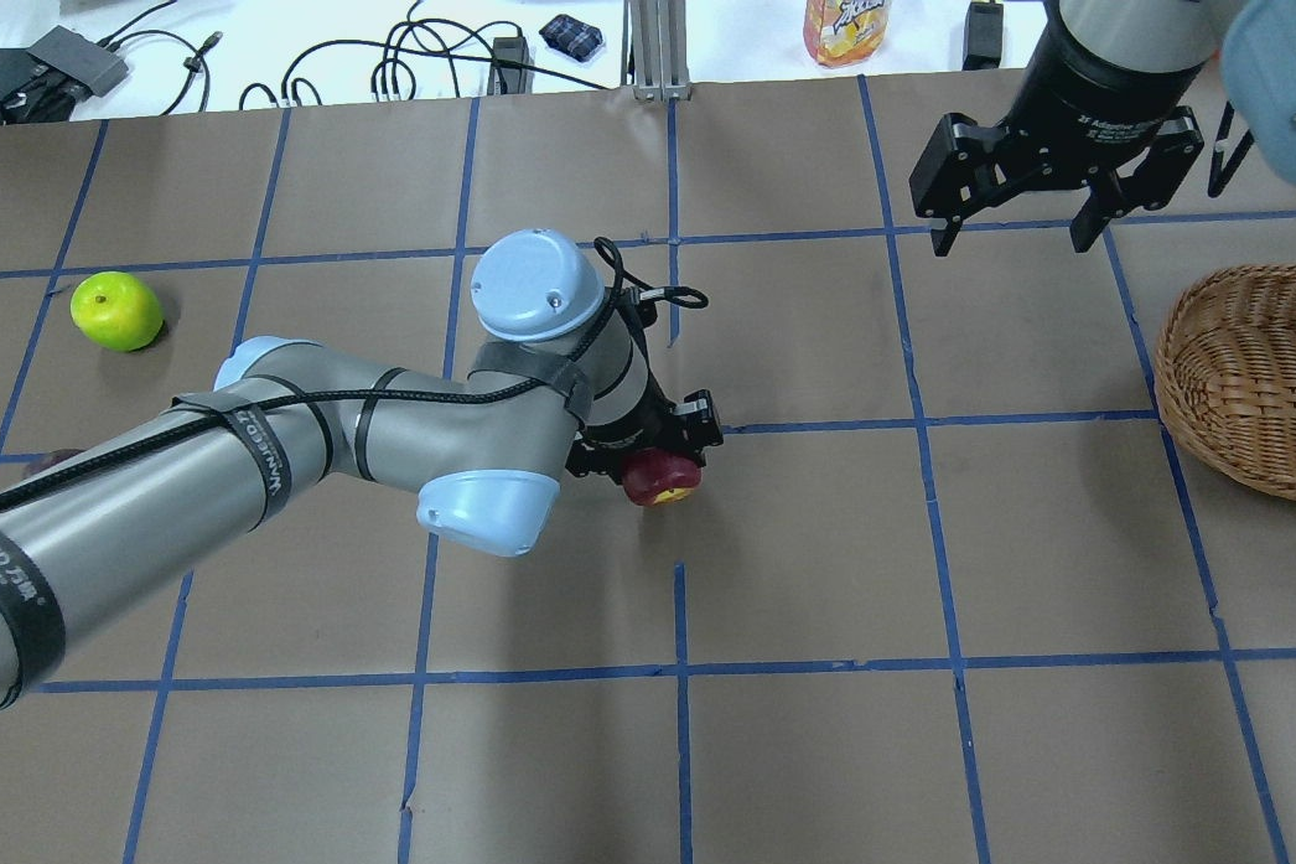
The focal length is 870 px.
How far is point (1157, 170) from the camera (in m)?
0.499
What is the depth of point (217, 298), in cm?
98.6
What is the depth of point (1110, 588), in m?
0.797
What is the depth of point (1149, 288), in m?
0.921
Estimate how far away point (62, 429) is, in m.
0.921
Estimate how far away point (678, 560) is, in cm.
82.9
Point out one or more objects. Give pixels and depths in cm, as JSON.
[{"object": "green apple", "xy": [114, 310], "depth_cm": 90.5}, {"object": "dark checkered pouch", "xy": [580, 41], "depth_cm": 120.4}, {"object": "grey box device", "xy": [47, 81], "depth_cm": 122.9}, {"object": "black cable bundle", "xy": [436, 45], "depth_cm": 122.7}, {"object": "black power adapter", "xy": [983, 40], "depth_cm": 113.0}, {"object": "orange juice bottle", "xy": [836, 32], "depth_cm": 114.0}]
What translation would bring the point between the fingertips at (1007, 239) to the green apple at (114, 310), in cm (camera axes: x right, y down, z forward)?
-79.8, -0.6, 33.6
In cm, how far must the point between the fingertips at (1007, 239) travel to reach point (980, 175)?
7.6
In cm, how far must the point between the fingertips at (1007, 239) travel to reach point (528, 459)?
34.3
